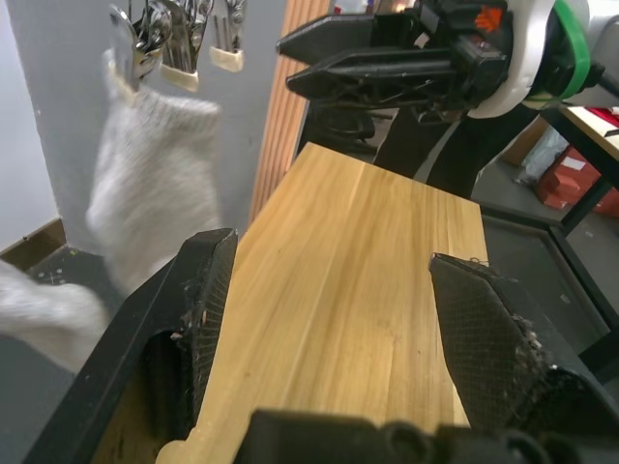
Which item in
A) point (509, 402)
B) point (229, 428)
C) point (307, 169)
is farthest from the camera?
point (307, 169)

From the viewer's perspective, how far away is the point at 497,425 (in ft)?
0.23

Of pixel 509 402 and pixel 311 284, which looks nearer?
pixel 509 402

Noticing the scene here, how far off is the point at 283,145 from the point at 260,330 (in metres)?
0.29

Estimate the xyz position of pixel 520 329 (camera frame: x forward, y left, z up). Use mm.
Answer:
(67, -37, -17)

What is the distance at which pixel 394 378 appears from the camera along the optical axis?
319mm

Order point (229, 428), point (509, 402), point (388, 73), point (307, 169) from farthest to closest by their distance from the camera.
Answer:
point (307, 169), point (229, 428), point (388, 73), point (509, 402)

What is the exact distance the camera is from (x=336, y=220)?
45.2 cm

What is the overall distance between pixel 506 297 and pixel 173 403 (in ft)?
0.21

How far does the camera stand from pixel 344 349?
0.33 m

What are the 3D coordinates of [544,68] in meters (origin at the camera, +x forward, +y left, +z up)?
(0.178, -0.111, 0.078)

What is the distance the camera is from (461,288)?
89 mm

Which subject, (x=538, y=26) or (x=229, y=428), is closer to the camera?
(x=538, y=26)

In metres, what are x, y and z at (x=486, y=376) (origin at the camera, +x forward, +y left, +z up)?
(0.075, -0.035, -0.029)

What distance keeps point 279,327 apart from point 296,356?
3.0 centimetres

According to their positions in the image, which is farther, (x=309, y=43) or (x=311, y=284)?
(x=311, y=284)

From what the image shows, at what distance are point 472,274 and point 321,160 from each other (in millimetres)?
466

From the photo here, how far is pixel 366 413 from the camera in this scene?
290 millimetres

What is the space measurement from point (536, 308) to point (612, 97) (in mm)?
187

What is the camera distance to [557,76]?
0.17 meters

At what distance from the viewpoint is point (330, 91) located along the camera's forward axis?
0.528ft

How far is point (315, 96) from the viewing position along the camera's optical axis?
164 millimetres

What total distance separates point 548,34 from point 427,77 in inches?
2.60
